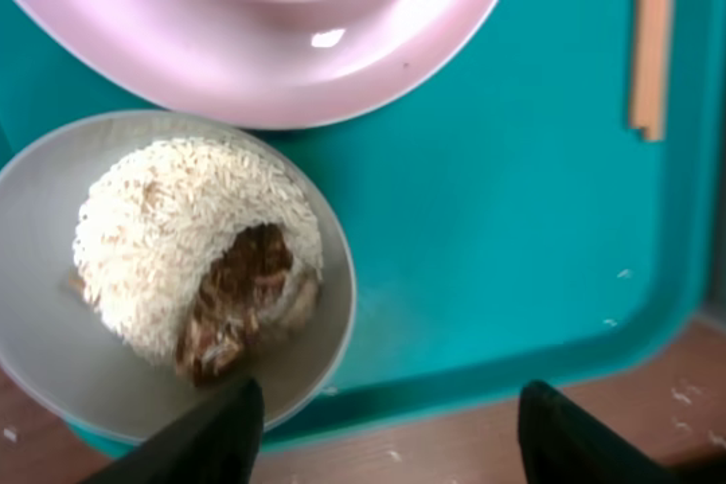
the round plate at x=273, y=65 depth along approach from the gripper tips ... 11.0cm
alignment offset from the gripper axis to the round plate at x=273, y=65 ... left by 4.5cm, up by 6.0cm
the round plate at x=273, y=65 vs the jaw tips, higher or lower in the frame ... higher
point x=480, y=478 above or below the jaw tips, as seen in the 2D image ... below
